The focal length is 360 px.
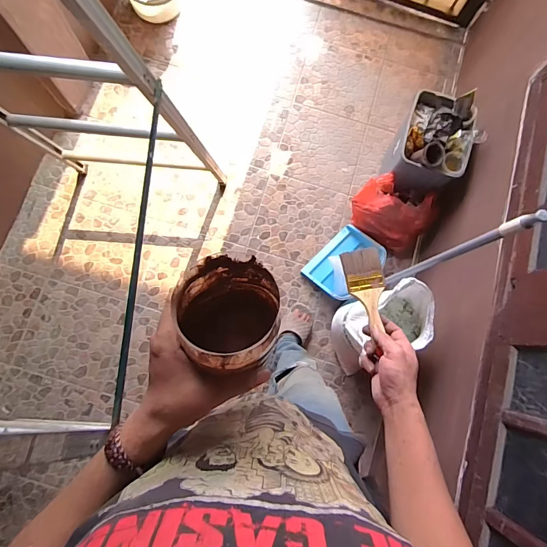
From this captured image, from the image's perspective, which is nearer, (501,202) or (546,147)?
(546,147)

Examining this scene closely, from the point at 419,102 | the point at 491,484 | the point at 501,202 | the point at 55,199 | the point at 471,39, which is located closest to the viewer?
the point at 491,484

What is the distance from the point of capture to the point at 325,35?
1735mm

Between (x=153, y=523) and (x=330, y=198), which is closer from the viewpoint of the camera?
(x=153, y=523)

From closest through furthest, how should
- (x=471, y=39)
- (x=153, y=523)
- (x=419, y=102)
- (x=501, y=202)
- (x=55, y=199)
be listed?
(x=153, y=523), (x=501, y=202), (x=419, y=102), (x=55, y=199), (x=471, y=39)

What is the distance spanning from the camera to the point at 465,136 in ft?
4.065

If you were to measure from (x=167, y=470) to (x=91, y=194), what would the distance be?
4.862 ft

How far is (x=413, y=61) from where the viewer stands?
1.703 metres

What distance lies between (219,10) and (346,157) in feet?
3.098

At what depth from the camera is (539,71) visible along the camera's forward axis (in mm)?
1037

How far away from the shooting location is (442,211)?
137.2 centimetres

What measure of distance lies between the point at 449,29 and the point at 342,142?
83.6 centimetres

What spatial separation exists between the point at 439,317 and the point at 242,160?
100.4cm

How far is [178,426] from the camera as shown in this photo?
32.2 centimetres

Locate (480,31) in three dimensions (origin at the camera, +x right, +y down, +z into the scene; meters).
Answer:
(0.916, -1.072, 1.599)

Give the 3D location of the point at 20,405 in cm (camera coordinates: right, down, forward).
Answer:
(-98.8, 51.8, 140.8)

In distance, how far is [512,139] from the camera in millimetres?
1055

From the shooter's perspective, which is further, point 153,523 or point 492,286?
point 492,286

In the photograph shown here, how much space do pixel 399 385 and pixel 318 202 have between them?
3.791ft

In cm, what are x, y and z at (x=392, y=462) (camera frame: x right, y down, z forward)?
(14.9, 23.7, 45.3)

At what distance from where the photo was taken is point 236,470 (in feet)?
1.001

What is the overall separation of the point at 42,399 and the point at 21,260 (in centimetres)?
55.8

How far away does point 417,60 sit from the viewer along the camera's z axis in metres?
1.703
